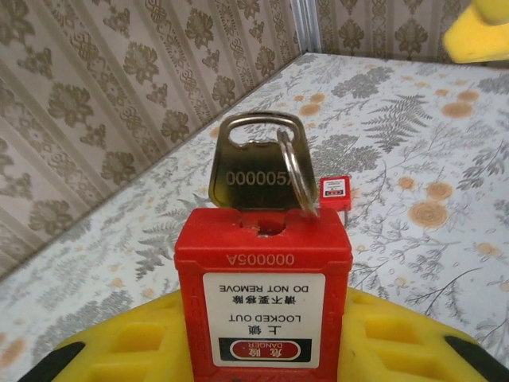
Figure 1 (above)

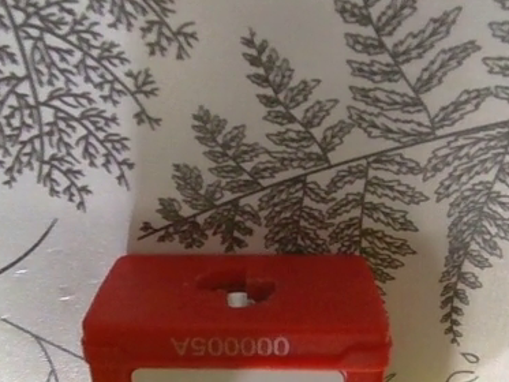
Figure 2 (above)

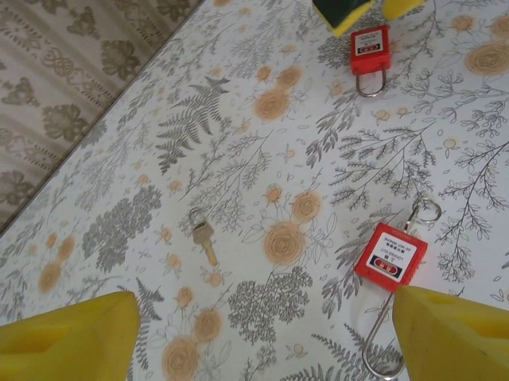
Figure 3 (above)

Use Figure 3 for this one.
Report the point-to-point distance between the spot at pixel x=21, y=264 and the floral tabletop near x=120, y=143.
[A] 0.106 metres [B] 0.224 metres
[B]
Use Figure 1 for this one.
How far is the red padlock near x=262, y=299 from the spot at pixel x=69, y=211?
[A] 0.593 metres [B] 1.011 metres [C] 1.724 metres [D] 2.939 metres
[A]
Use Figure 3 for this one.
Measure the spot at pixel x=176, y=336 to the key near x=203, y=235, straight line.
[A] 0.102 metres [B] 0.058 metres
[A]
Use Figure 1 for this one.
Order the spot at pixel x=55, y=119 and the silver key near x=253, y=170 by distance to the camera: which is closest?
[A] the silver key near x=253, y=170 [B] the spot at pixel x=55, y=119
[A]
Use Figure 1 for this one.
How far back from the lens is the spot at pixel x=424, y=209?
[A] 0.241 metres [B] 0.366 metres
[B]
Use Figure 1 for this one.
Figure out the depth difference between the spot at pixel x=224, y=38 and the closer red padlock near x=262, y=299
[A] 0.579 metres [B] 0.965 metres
[A]
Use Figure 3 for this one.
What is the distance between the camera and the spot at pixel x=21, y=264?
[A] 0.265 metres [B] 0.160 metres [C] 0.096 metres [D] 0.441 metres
[D]
